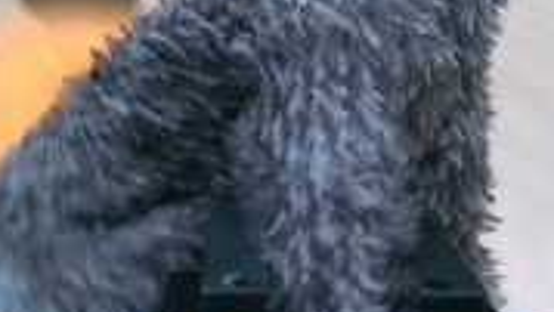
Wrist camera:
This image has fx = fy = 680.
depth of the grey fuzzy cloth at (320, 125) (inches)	3.1
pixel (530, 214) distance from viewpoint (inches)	9.7
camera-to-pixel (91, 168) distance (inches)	3.5
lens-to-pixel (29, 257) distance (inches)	3.3
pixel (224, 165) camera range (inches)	3.5
